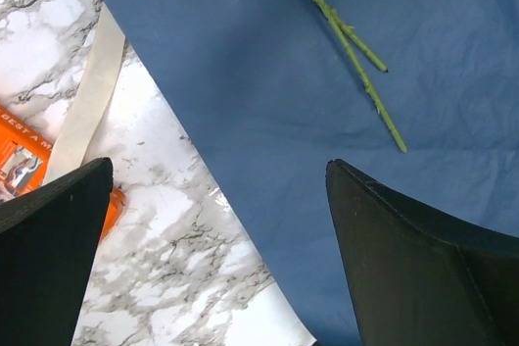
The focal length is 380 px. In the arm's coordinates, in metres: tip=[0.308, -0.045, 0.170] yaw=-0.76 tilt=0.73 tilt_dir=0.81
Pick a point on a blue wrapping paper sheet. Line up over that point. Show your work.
Blue wrapping paper sheet: at (243, 56)
Spot straight below the gripper: (224, 114)
Gap right in the picture ≈ 0.014 m
Gap up in the picture ≈ 0.045 m
Picture right, in the arm's axes = (cos(yaw), sin(yaw)) = (cos(-0.76), sin(-0.76)) = (0.725, -0.689)
Picture up, in the arm's axes = (-sin(yaw), cos(yaw)) = (0.689, 0.725)
Move = gap right × picture right + gap up × picture up = 0.014 × (0.725, -0.689) + 0.045 × (0.689, 0.725) = (0.041, 0.023) m
Goal = tip + move = (0.308, -0.045) + (0.041, 0.023) = (0.349, -0.022) m
Length of the move = √(0.041² + 0.023²) = 0.047 m
Already lined up (within 0.02 m)? 0.047 ≥ 0.02, so no
